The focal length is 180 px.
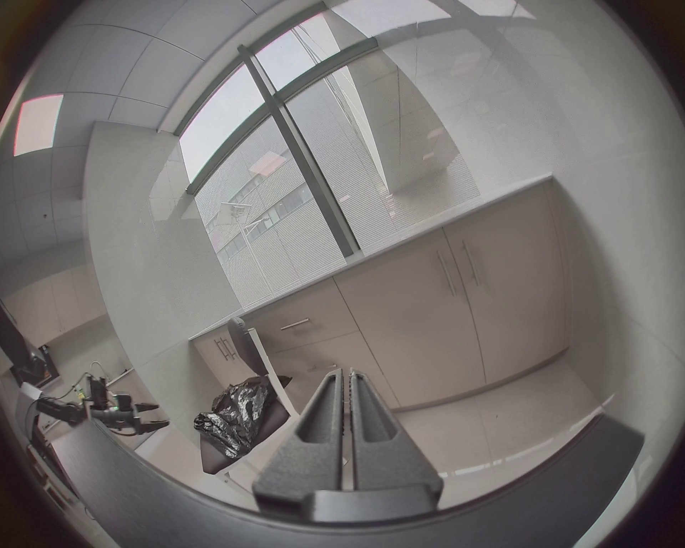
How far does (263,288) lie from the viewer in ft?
4.540

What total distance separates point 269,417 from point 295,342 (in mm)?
313

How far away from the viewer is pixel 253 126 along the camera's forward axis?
1.031 meters

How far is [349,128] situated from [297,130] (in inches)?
13.37

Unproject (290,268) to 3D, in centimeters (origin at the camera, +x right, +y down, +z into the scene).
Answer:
(-36.1, -3.7, 124.6)

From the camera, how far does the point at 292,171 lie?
1.032 metres

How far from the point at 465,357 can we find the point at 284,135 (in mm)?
1447

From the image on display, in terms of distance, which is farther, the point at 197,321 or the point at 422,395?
the point at 197,321

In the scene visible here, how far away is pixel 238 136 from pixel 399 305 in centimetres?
154.9

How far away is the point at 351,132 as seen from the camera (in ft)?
2.962

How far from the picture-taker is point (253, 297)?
56.89 inches

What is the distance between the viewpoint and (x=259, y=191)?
115.1 centimetres

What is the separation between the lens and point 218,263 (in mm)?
1496

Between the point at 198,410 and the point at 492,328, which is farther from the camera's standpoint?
the point at 198,410

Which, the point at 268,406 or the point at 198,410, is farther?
the point at 198,410

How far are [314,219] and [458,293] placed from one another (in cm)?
86.1

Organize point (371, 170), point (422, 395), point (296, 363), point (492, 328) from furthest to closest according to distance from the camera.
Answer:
point (371, 170), point (296, 363), point (422, 395), point (492, 328)

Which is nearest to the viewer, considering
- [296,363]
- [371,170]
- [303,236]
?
[296,363]

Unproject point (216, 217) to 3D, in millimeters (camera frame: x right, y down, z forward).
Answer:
(-1080, -474, 1351)

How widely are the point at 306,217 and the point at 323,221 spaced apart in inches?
4.70

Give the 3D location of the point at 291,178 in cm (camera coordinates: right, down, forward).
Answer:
(-31.9, -59.0, 104.8)

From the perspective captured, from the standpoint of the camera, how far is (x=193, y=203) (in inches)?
54.47

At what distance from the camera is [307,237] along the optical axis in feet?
3.714
